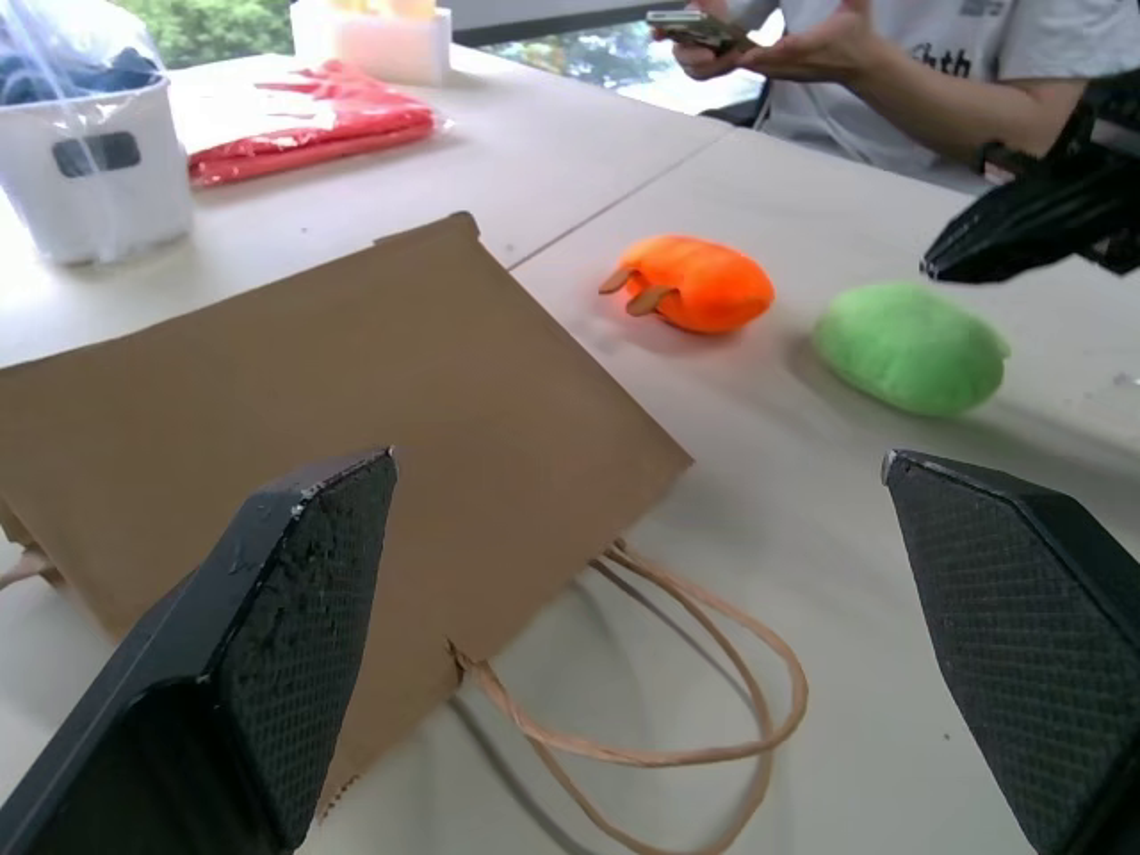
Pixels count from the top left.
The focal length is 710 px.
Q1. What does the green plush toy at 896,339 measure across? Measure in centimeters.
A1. 9.0

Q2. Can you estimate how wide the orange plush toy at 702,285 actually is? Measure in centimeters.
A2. 4.8

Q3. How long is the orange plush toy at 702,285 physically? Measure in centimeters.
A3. 8.5

